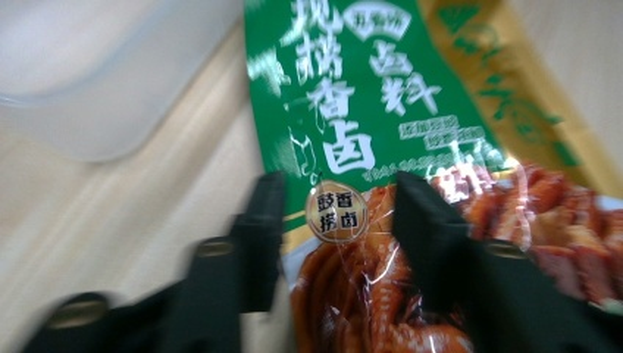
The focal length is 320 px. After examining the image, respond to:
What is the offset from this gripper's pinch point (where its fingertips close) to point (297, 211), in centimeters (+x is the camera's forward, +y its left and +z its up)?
(1.6, 1.6, -0.7)

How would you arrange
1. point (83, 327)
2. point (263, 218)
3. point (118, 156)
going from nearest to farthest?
point (83, 327) < point (263, 218) < point (118, 156)

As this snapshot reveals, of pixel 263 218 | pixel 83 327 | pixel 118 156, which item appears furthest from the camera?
pixel 118 156

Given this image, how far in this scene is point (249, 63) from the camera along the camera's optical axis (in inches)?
6.31

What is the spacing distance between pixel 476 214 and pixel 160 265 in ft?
0.391

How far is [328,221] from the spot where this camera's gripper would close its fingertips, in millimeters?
17

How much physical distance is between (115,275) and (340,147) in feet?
0.332

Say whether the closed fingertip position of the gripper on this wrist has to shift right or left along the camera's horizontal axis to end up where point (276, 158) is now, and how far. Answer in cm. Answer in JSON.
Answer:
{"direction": "left", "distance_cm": 2.5}

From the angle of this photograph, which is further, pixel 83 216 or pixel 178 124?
pixel 178 124

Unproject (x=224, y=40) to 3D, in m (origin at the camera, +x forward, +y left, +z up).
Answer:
(0.175, 0.047, 0.075)

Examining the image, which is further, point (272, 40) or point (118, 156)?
point (272, 40)

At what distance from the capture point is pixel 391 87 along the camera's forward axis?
0.151 meters

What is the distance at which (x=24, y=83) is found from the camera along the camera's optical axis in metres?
0.151

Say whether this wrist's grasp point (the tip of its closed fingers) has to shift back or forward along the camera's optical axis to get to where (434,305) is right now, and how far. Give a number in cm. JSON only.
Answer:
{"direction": "back", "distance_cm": 3.7}

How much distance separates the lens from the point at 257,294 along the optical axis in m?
0.076

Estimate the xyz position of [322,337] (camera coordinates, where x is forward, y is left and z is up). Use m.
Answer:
(0.112, -0.004, -0.057)

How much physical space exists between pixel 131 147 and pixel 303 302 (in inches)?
3.97

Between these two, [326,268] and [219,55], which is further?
[219,55]

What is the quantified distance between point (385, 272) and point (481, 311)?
0.044 m

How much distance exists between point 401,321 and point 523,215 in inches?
2.80

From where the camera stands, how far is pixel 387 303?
100 millimetres

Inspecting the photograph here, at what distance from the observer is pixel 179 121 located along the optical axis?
5.91 inches

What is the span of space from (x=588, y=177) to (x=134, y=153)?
210mm

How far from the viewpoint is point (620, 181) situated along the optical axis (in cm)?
15.3

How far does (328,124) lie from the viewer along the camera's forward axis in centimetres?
14.1

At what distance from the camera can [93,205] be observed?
0.130 m

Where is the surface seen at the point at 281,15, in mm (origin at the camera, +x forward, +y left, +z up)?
(167, 15, 85)
